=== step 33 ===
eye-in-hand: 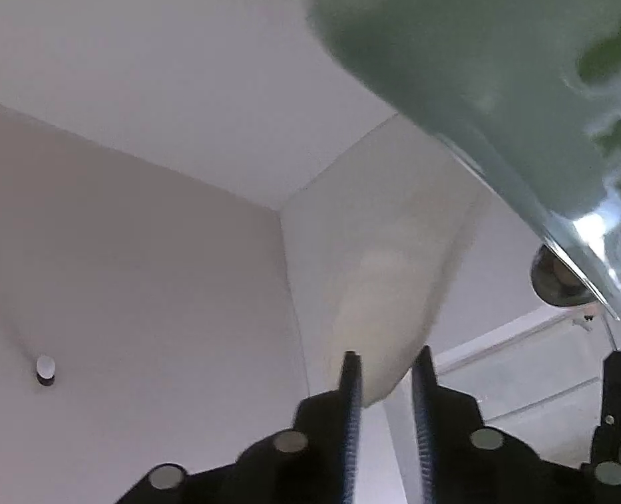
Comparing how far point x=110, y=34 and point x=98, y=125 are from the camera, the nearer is point x=110, y=34.
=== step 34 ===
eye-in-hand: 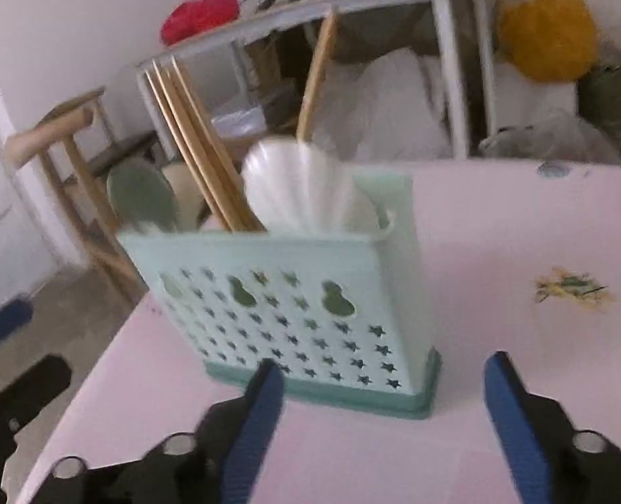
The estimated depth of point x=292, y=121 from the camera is 4.7ft.
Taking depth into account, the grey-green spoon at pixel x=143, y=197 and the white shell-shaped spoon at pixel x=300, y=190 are 0.5ft apart.
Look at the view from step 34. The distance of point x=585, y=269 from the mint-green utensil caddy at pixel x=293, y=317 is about 0.8ft.
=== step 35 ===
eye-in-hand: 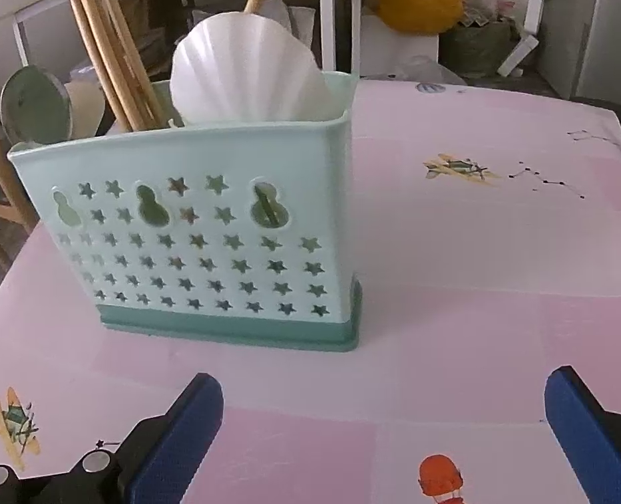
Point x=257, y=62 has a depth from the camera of 0.4ft.
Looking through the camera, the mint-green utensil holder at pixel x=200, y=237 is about 0.6ft away.
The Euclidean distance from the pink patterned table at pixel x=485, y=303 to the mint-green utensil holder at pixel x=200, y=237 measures 0.6ft.
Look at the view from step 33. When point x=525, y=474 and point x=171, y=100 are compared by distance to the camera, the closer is point x=525, y=474.
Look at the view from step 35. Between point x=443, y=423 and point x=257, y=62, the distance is 0.6ft.
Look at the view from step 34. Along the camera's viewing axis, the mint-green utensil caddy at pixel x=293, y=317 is 0.7ft out.
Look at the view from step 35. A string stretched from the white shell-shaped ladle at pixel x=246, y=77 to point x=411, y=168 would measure 0.8ft.
